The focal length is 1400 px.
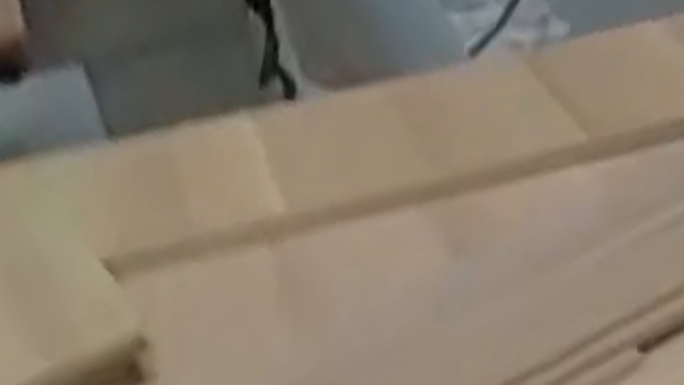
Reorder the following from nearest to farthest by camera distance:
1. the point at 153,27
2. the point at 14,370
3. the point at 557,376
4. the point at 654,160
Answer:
the point at 557,376
the point at 14,370
the point at 654,160
the point at 153,27

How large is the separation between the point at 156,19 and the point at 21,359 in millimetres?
454

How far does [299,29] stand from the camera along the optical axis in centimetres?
158.8

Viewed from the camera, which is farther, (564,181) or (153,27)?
(153,27)

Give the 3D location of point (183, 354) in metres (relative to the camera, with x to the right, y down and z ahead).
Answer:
(-0.105, 0.108, 0.946)

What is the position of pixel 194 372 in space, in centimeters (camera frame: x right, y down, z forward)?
(-9.7, 12.0, 94.1)

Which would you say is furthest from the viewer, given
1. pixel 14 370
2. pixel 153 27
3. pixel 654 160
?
pixel 153 27

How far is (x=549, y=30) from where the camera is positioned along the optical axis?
2.458 m

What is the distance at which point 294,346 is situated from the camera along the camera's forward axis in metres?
0.972

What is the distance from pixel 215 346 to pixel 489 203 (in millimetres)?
231

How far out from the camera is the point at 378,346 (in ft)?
3.235

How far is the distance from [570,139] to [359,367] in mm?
248

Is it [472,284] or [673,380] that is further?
[472,284]

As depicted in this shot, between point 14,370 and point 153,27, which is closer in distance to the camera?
point 14,370

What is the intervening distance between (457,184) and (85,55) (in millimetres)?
432

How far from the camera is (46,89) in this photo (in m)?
1.363

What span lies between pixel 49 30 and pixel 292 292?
45.6 centimetres

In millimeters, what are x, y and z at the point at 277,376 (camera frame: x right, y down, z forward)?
(-44, 126, 962)

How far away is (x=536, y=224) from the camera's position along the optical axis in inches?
40.33

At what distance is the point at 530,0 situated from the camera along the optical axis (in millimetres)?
2599

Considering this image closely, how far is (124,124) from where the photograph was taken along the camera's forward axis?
140.3 centimetres

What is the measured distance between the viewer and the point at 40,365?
3.074 feet
